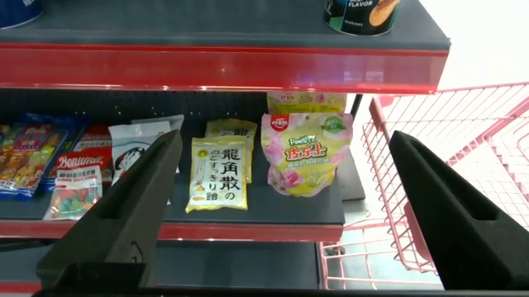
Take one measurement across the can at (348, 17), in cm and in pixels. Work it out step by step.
Real size ≈ 6.1 cm
Endpoints: (324, 17), (393, 17)
Apparent size = 393 - 324 = 69 px
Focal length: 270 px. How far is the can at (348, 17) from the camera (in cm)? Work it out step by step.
Depth = focal length * real size / apparent size = 270 * 6.1 / 69 = 23.9 cm
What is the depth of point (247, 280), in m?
0.886
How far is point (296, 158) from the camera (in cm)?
53.5
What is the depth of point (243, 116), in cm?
73.2
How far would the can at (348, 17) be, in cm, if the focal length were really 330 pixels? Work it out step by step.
Depth = focal length * real size / apparent size = 330 * 6.1 / 69 = 29.2 cm
